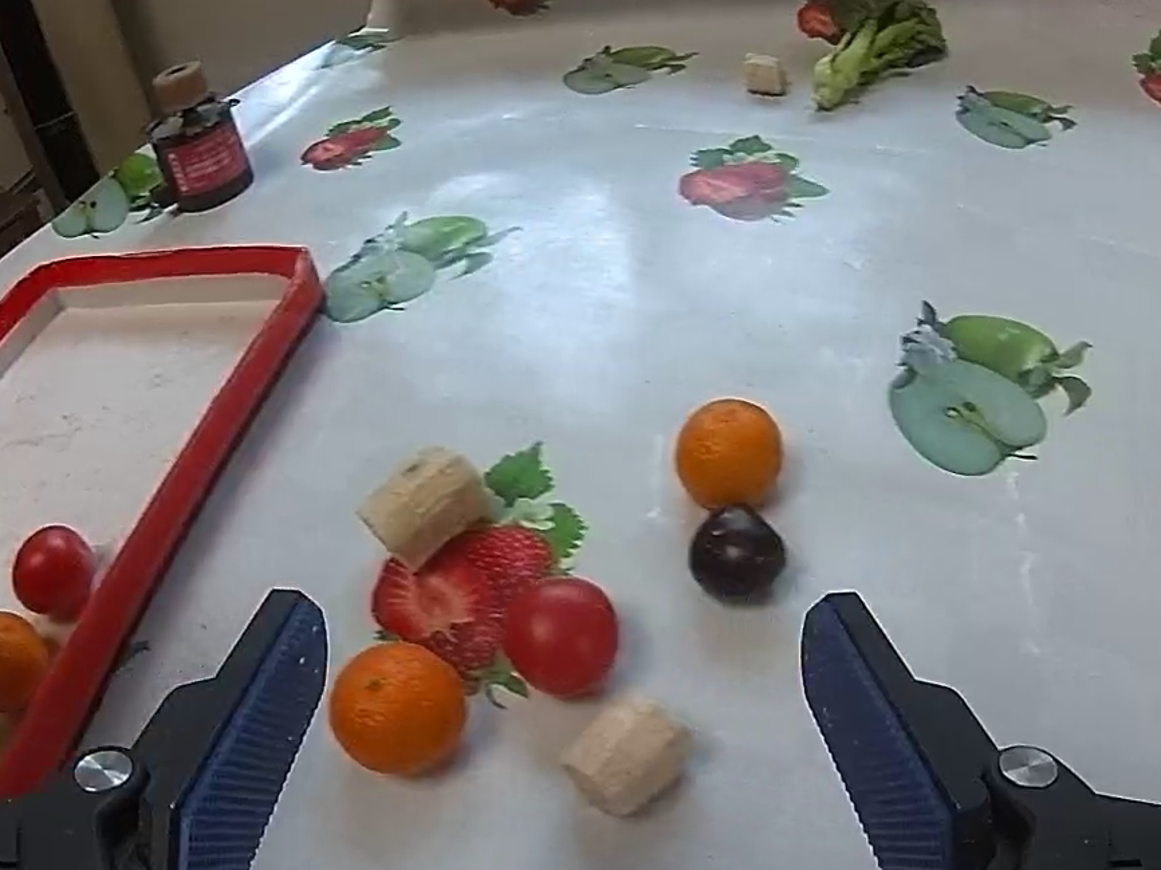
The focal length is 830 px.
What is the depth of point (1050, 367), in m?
0.280
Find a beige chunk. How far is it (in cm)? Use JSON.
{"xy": [624, 754], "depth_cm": 18.0}
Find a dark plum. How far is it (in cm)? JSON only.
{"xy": [736, 554], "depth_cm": 22.1}
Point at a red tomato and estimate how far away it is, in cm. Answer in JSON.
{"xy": [559, 634], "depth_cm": 20.6}
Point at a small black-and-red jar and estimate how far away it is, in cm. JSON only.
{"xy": [200, 148], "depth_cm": 46.6}
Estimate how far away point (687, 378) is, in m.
0.305
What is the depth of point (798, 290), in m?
0.335
